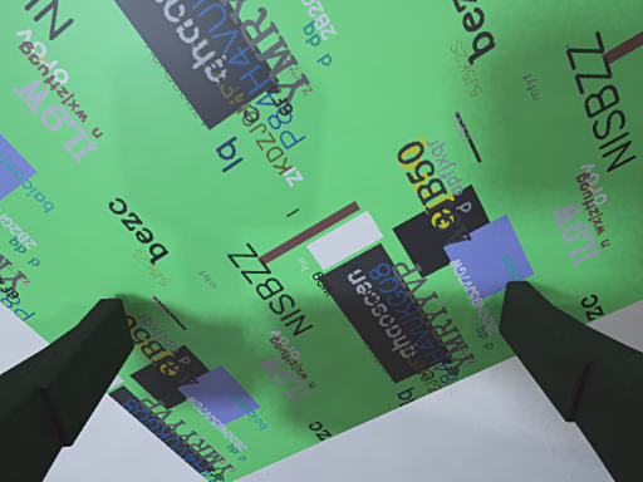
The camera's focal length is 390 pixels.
[request] How far is the box at <313, 196> away from the spot at <582, 436>?
[reply] about 0.203 meters
[request] Tell me how far it is between the spot at <474, 246> and the spot at <299, 463>.
[reply] about 0.166 meters
[request] Tell me the distance between the camera and the box at <313, 196>.
[reply] about 0.094 meters
[request] Need depth of the spot at <171, 460> from the camera.
[reply] about 0.206 meters
[request] Please tell me the depth of the spot at <582, 436> as seen from the camera.
[reply] about 0.200 meters
[request] Tell me the distance between the camera and the spot at <112, 67>.
[reply] about 0.082 meters
[request] I want to know how far the spot at <196, 26> is from the spot at <513, 401>.
[reply] about 0.201 meters
